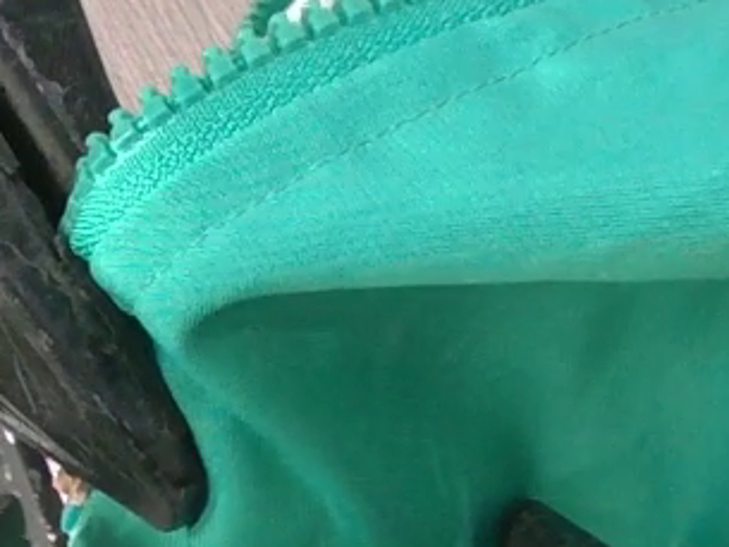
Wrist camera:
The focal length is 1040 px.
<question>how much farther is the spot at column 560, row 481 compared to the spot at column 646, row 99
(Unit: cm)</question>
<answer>4.1 cm</answer>
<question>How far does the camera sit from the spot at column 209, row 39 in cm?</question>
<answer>36.8 cm</answer>
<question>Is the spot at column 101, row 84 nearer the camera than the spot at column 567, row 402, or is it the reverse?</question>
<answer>the spot at column 101, row 84</answer>
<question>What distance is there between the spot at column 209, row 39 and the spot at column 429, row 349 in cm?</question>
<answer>27.1 cm</answer>
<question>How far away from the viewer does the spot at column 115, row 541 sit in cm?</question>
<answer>12.1 cm</answer>
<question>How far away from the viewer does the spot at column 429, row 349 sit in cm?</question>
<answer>12.0 cm</answer>
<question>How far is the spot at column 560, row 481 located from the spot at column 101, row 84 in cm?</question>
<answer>7.8 cm</answer>
